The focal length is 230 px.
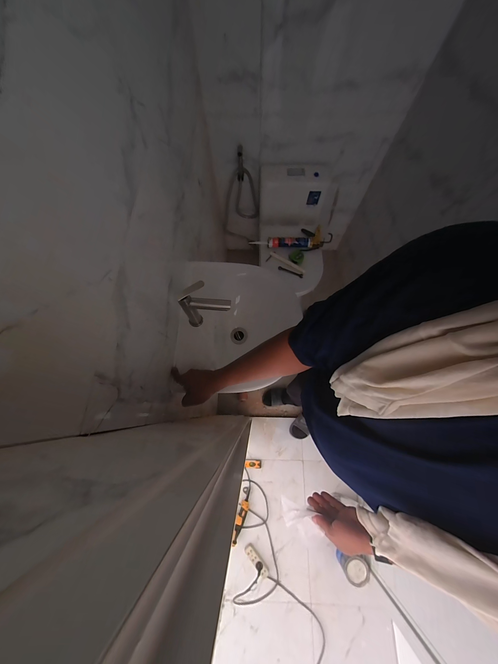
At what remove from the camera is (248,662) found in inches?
45.61

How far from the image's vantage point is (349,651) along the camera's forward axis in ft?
3.749

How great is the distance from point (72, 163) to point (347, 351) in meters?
0.533

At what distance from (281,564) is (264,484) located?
39.7 cm

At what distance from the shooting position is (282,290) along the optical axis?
79.2 cm

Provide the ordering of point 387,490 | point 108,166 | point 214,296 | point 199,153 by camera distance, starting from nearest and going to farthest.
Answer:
point 387,490, point 108,166, point 214,296, point 199,153

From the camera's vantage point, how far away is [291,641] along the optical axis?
3.891 feet

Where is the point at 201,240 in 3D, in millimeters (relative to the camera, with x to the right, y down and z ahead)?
(-361, -686, 1724)

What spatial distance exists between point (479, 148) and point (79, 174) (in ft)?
3.315

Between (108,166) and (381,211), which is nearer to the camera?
(108,166)

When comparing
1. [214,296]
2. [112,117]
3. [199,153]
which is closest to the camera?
[112,117]

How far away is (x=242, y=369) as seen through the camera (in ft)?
1.628

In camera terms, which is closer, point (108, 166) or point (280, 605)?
point (108, 166)

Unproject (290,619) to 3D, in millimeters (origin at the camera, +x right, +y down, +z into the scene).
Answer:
(220, 1514, 1208)

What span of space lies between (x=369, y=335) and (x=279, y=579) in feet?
5.382

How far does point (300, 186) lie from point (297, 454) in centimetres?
151.8

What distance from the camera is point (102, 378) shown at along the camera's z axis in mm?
333

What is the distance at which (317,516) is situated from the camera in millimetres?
522

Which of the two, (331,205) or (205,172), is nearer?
(205,172)

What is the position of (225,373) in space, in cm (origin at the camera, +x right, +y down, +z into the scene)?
(-5.3, 9.3, 51.2)

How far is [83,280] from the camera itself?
293 millimetres

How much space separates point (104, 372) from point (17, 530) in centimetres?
29.7

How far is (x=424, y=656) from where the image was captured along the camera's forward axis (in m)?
0.744
